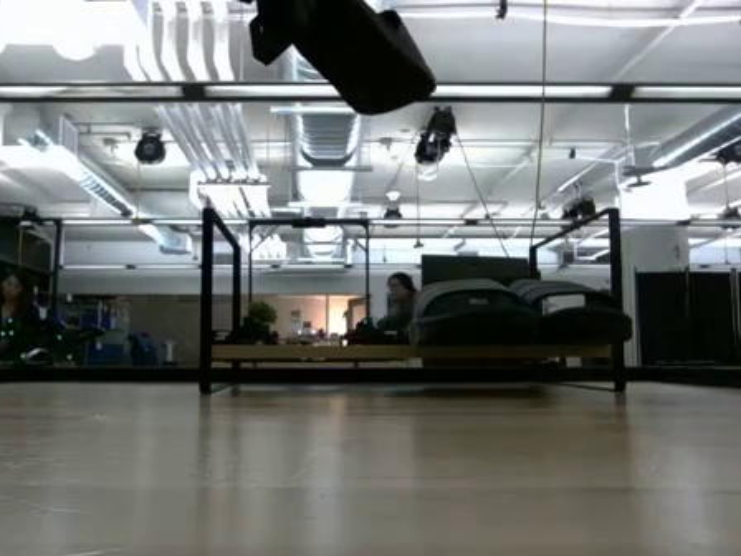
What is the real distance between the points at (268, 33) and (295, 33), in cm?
2.2
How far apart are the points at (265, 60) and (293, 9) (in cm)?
5.0
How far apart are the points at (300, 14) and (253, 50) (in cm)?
5.1
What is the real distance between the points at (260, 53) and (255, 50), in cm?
0.5
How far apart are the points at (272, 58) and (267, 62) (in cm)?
0.5
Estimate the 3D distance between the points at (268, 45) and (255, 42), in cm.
1.1
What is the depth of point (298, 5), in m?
0.426
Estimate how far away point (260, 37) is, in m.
0.444
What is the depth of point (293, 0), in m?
0.428
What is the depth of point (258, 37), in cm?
44.5
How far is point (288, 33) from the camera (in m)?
0.440
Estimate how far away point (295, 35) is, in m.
0.443
